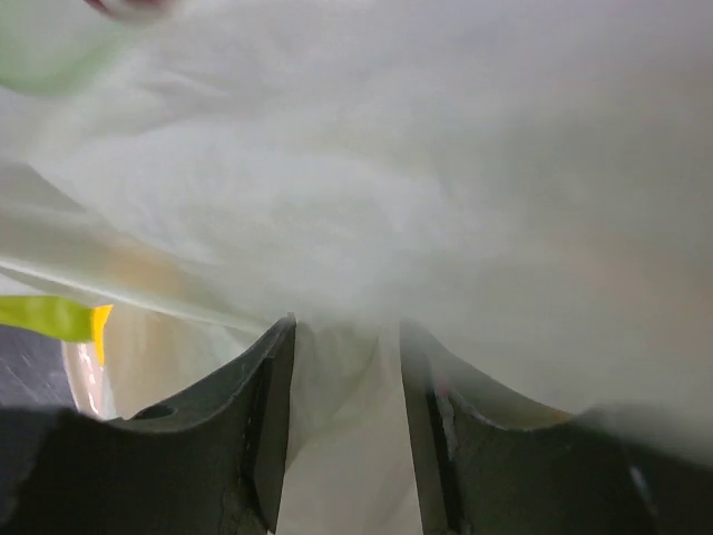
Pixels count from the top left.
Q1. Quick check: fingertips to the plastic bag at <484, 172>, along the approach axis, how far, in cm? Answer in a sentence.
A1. Along the gripper's pointing direction, the plastic bag at <484, 172> lies ahead of the fingertips by 11.1 cm.

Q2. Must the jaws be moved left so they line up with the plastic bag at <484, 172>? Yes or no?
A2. No

